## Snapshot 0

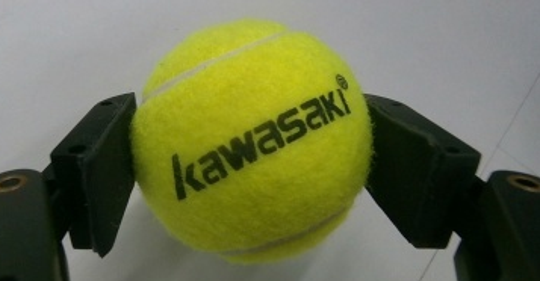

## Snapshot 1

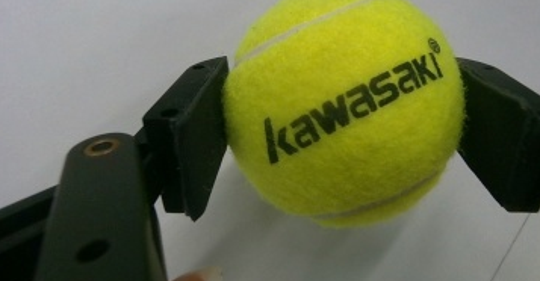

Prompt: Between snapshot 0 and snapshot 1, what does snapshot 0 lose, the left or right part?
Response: Left

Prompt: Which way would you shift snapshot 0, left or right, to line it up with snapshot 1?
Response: Right

